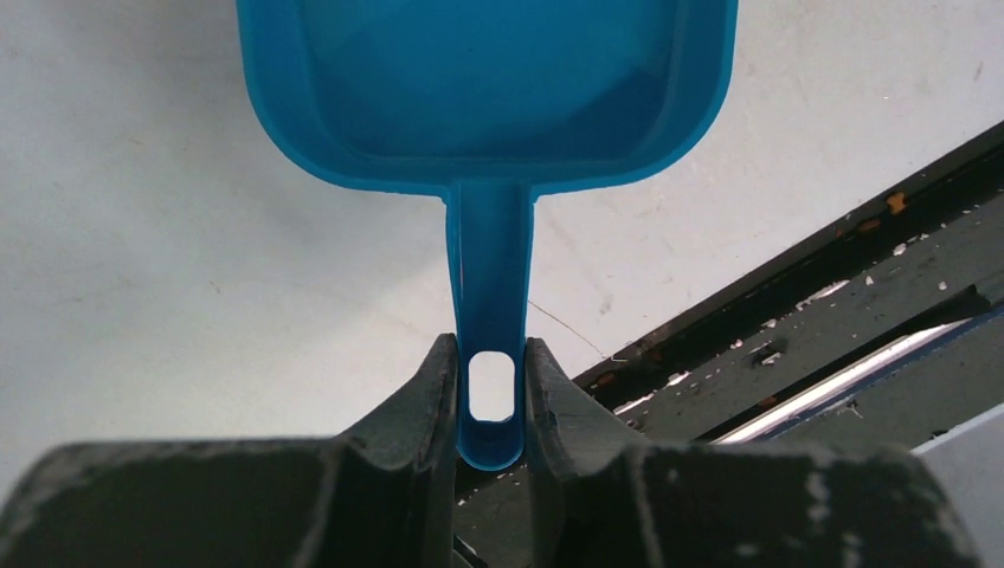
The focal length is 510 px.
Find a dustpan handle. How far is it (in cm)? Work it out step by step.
Pixel: (489, 210)
Edges: (488, 182), (488, 470)
Size in the image = 470 − 182 = 288 px
Physical size ≈ 7.4 cm
Distance from the camera = focal length × physical size ÷ size in the image = 510 × 7.4 ÷ 288 = 13.1 cm
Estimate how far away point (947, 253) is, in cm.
22.5
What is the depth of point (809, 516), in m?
0.031
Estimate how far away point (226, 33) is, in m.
0.160
